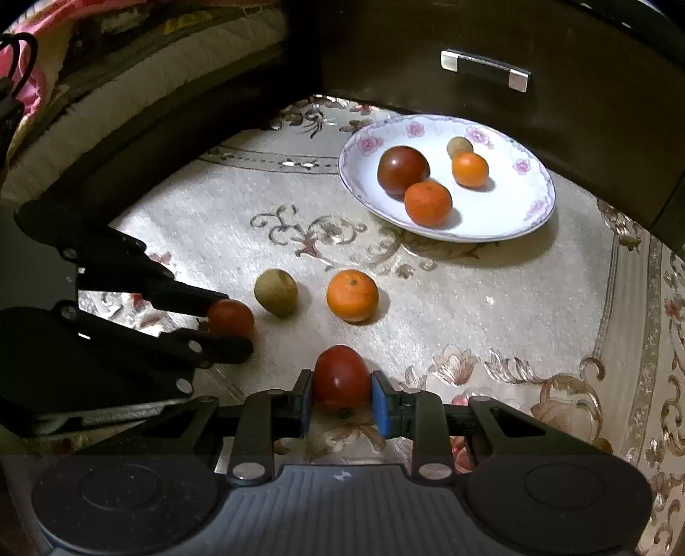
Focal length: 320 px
Q: What's the orange fruit seen at (353, 292)'s width, in centimeters? Roughly is fine. Reply in plain English.
A: 3 centimetres or so.
Q: From the orange fruit seen at (353, 292), how far is the dark tomato seen at (403, 167), in centimeters? Roughly is fine. Reply in plain English.
A: Around 11 centimetres, point to point.
Q: Say the depth of the red tomato seen at (341, 373). I need it in centimeters. Roughly is fine. Reply in plain English.
A: About 13 centimetres from the camera.
